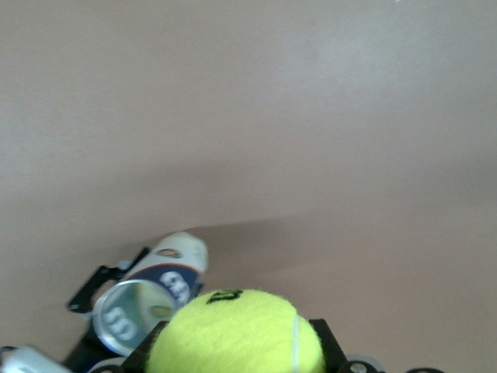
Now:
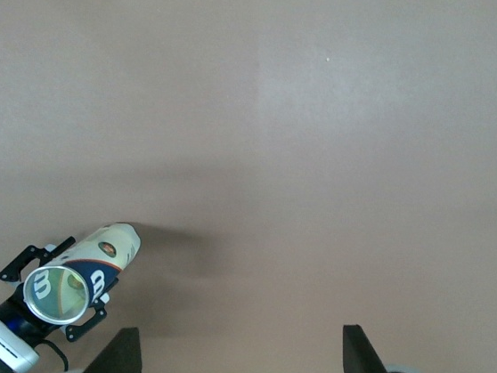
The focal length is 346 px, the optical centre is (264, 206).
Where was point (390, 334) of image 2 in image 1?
out of view
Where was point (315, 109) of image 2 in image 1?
[389, 68]
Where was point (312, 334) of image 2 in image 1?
[410, 331]
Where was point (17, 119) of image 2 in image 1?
[40, 139]
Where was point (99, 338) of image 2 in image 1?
hidden
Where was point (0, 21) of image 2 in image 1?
[2, 25]
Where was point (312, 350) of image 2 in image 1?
[412, 349]
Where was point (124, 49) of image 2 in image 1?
[152, 33]
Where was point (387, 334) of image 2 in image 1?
out of view
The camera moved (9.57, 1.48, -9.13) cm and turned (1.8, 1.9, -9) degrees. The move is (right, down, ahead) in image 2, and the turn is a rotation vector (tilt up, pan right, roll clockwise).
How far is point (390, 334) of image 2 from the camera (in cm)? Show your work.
Same point in image 1: out of view, so can't triangulate
Depth ≈ 66.7 cm
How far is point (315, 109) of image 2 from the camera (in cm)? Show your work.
Same point in image 1: (389, 68)
Lens distortion: small
Corrected for the turn = (389, 68) rotated by (-1.8, -1.9, 9) degrees = (394, 102)
Disparity in x = 394 - 315 = 79 px
Pixels from centre = 394 - 264 = 130 px
Depth = (focal length * move right - pixels from centre * move ahead) / disparity = (346 * 9.57 - 130 * (-9.13)) / 79 = (3311.22 - (-1186.9)) / 79 = 4498.12 / 79 = 56.9 cm
